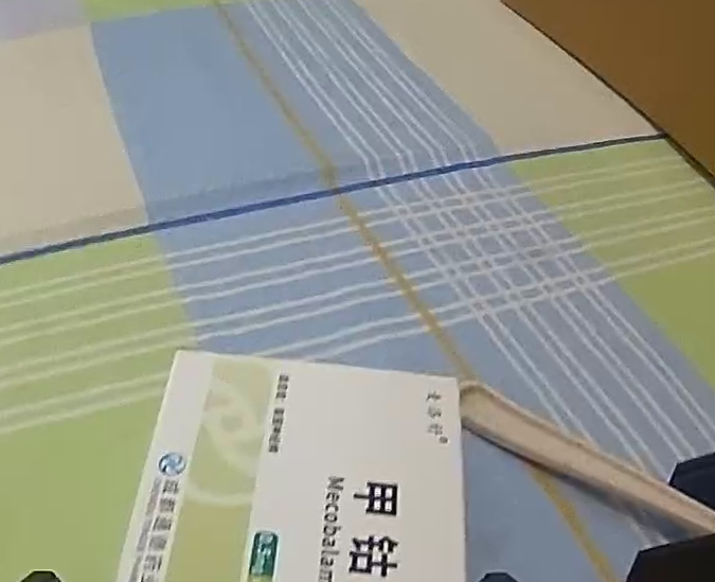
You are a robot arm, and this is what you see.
1. I'd like to know the distance between the spot at (597, 413) and the spoon at (562, 453). Reply in plain English.
The real-world distance between the spot at (597, 413) and the spoon at (562, 453) is approximately 1.0 in.
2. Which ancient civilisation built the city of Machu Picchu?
The Inca civilisation
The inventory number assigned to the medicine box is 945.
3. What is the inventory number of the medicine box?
The inventory number of the medicine box is 945.
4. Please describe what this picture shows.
A white medicine box with Chinese characters and a beige, handle-like object lie on a blue, green and beige patterned cloth, with dark gripper parts visible at the edges.
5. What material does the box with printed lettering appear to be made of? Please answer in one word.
Cardboard
6. How far is the spoon at (562, 453) from where the picture was taken? Reply in plain English.
In this image, the depth of the spoon at (562, 453) is roughly 8.1 in.
7. Determine the distance from the spot at (617, 65) to the spot at (265, 374). Reply in plain English.
The Euclidean distance from the spot at (617, 65) to the spot at (265, 374) measures 11.0 in.
8. How far into the scene is the spot at (140, 513), counting from the camera? Reply in plain English.
In camera coordinates, the spot at (140, 513) has a depth of 5.7 in.
